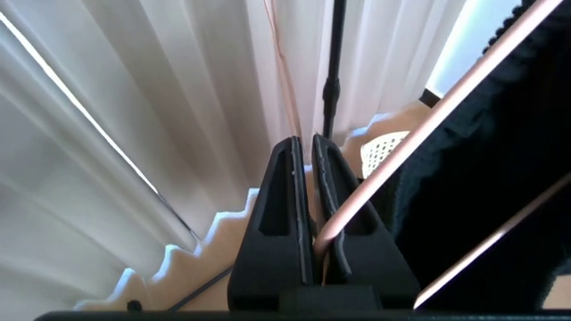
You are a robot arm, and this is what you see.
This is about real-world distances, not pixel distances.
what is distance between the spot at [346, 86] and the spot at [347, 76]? 0.050 m.
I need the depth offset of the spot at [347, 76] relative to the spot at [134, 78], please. 0.353 m.
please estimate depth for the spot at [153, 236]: 1.033 m.
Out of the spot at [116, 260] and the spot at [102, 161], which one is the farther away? The spot at [116, 260].
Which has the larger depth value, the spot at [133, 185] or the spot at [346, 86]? The spot at [346, 86].
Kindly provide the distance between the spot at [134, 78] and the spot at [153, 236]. 0.617 m.
